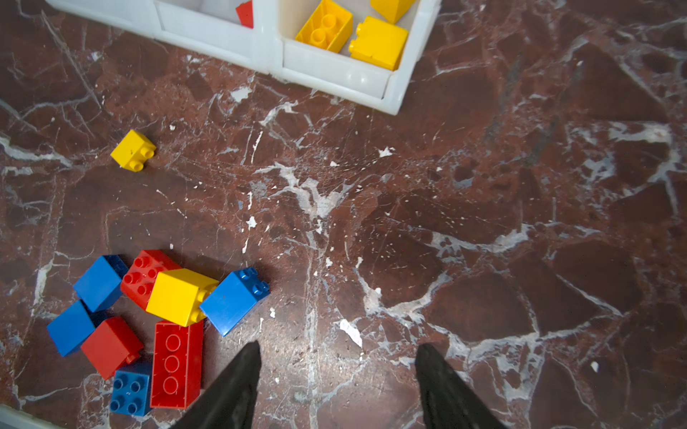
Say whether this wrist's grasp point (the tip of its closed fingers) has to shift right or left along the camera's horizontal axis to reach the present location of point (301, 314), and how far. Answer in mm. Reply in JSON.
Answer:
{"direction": "left", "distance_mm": 30}

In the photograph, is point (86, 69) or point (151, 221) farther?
point (86, 69)

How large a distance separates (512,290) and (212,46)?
33.5 centimetres

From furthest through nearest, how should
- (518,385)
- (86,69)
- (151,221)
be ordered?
(86,69)
(151,221)
(518,385)

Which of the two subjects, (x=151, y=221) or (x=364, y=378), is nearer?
(x=364, y=378)

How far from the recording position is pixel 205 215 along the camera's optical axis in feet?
0.78

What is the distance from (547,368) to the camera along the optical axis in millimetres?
203

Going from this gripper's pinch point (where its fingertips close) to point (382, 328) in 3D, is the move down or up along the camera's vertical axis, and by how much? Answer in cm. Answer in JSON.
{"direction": "down", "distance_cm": 4.4}

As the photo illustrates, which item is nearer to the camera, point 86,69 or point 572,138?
point 572,138

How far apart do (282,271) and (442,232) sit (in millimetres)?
151

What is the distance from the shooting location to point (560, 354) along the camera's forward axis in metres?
0.20

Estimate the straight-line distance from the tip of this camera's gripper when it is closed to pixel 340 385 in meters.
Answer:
0.15

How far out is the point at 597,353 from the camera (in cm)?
20.1

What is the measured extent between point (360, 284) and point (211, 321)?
0.13m

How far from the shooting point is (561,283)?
0.21m

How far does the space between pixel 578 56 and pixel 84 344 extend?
517 mm

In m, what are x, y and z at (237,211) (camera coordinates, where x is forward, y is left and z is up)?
(0.236, 0.095, 0.004)

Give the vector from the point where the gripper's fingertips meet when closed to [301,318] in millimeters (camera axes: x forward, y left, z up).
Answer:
(128, 30, -38)

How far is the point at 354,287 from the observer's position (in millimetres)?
221

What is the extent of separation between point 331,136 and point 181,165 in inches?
6.06

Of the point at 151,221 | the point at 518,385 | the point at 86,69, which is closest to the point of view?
the point at 518,385

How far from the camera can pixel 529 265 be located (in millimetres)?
212

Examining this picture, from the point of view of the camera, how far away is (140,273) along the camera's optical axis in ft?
0.72

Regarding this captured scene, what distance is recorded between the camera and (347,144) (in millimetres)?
234

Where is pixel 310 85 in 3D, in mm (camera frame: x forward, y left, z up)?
(212, 21, 107)

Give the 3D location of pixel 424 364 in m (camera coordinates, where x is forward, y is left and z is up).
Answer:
(0.083, -0.031, -0.048)

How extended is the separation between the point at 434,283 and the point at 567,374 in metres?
0.13
